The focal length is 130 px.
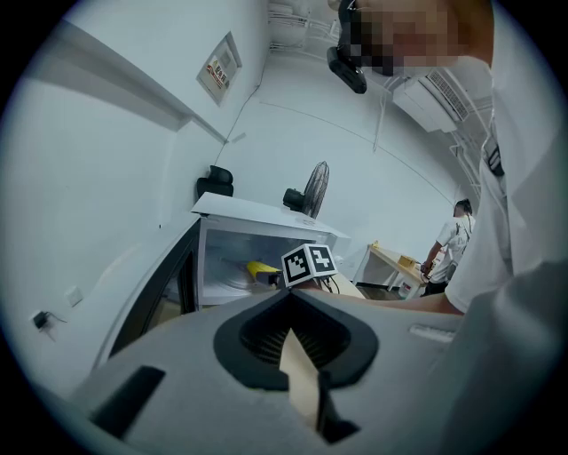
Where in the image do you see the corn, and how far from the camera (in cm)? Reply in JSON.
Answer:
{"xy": [260, 267], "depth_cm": 36.2}

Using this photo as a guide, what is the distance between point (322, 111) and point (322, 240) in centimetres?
181.5

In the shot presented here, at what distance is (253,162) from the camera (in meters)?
1.492

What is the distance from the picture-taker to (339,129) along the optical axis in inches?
56.16

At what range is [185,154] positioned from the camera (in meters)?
0.843

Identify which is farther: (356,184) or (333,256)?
(356,184)

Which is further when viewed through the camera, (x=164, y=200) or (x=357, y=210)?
(x=357, y=210)

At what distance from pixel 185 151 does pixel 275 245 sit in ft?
3.414

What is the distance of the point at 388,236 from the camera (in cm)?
182.6

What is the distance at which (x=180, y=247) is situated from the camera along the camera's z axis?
12.1cm

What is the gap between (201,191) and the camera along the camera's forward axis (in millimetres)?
1094

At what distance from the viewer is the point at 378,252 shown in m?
1.618

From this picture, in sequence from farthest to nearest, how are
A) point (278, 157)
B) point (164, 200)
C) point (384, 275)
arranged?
point (384, 275)
point (278, 157)
point (164, 200)

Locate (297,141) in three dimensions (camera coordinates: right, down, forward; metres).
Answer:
(0.129, -1.011, 1.458)

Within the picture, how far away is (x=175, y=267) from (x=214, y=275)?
27.7cm

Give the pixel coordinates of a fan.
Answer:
(315, 188)

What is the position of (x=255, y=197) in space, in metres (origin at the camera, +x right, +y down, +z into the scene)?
(-0.391, -0.341, 1.596)

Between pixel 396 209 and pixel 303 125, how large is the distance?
1.790 meters

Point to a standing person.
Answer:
(457, 235)

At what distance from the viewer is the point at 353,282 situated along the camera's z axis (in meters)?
1.976
